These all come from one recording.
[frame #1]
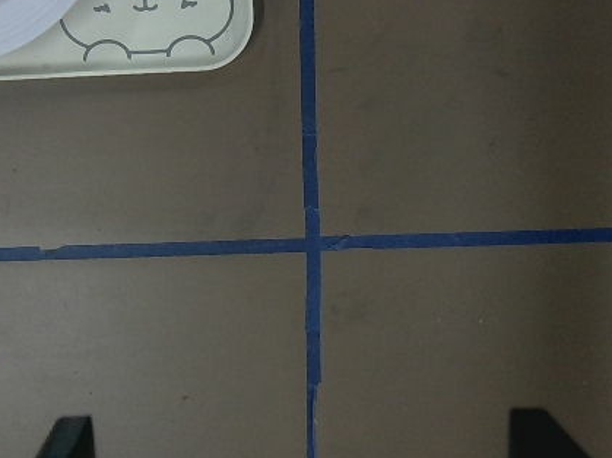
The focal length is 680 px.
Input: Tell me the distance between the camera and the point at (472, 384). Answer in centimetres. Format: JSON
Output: {"value_cm": 50.8}
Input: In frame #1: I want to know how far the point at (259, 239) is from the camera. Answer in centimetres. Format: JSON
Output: {"value_cm": 47.3}
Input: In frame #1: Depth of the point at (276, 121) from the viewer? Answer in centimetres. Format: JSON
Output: {"value_cm": 45.8}
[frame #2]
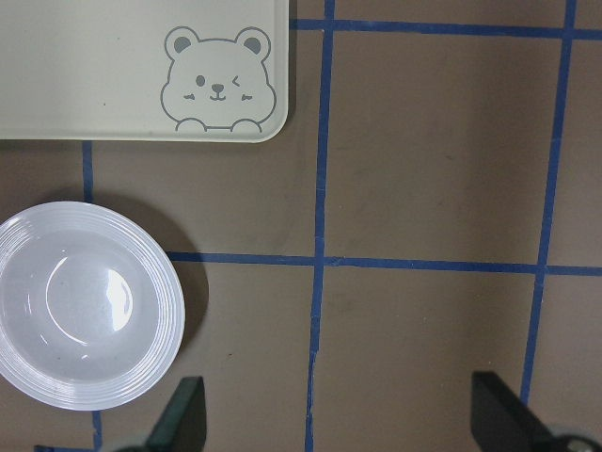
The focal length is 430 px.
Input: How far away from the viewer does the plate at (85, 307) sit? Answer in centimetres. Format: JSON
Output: {"value_cm": 47.4}
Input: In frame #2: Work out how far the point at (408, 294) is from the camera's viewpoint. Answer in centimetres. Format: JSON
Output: {"value_cm": 47.4}
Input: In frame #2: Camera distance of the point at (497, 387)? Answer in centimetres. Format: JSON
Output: {"value_cm": 13.3}
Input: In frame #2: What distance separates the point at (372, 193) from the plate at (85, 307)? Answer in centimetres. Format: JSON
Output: {"value_cm": 33.5}
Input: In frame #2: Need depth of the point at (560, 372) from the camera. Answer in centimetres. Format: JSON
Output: {"value_cm": 48.6}
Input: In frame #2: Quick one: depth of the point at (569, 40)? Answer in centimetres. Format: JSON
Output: {"value_cm": 43.0}
